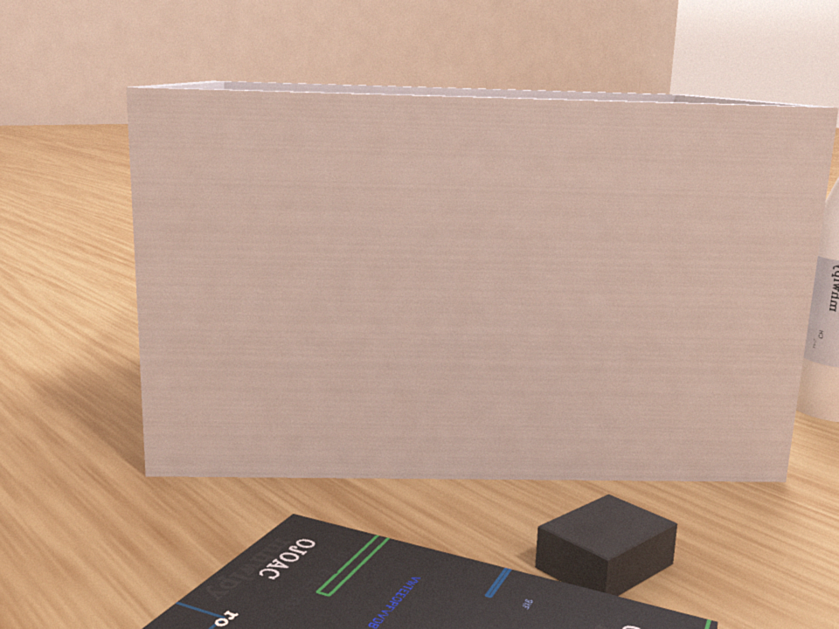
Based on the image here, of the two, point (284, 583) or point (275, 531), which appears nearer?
point (284, 583)

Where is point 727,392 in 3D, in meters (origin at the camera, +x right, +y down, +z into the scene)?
(0.180, 0.046, 0.540)

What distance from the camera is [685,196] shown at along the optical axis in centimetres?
51.0

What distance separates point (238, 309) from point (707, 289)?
26.4 centimetres

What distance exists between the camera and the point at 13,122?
3301 millimetres

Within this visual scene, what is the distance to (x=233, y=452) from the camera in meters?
0.54

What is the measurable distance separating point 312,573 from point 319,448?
0.15 metres

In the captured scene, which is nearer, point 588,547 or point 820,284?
point 588,547

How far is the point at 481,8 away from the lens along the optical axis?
4.59 metres

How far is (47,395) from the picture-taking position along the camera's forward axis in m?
0.66

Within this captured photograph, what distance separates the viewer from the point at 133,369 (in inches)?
28.49

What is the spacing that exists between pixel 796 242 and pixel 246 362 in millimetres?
317

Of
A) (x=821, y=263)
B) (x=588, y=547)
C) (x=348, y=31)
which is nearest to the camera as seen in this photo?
(x=588, y=547)

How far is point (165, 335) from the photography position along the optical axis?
1.698ft

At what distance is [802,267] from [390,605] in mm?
309

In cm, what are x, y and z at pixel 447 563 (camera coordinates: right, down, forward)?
(1.2, 10.9, 40.4)

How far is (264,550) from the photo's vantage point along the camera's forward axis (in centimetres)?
41.1

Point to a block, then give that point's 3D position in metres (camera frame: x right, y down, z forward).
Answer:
(606, 545), at (0.086, 0.107, 0.427)
